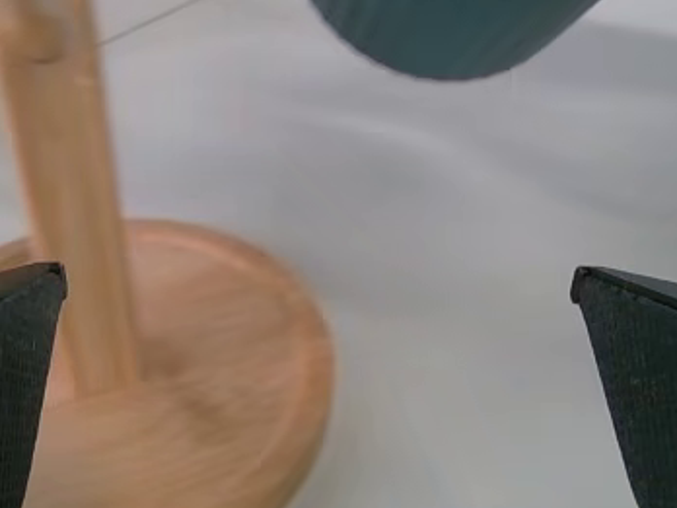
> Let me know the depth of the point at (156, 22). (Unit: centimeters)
approx. 41.1 centimeters
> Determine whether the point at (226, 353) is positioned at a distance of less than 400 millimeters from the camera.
yes
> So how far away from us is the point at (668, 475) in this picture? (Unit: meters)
approx. 0.086 meters
